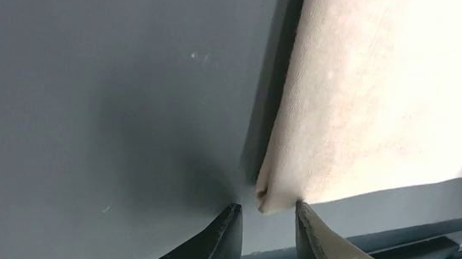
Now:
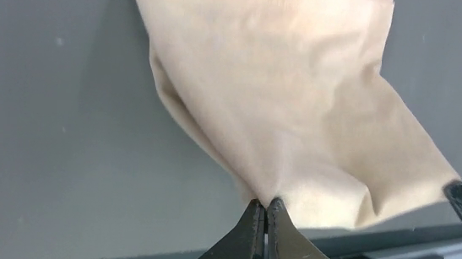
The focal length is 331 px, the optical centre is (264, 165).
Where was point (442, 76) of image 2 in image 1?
out of view
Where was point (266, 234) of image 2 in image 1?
on the gripper
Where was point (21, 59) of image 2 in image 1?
out of view
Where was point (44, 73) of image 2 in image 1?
out of view
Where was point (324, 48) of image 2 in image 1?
out of view
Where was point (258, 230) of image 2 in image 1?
on the gripper
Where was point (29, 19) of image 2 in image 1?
out of view
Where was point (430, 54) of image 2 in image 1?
out of view
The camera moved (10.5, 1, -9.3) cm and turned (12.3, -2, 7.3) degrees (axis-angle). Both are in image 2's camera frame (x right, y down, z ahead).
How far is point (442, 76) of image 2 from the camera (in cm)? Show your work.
Same point in image 1: out of view, so can't triangulate
Estimated depth ≈ 42.1 cm
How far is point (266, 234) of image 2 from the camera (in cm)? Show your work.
Same point in image 1: it moves with the camera, so can't triangulate
Estimated depth ≈ 10.3 cm
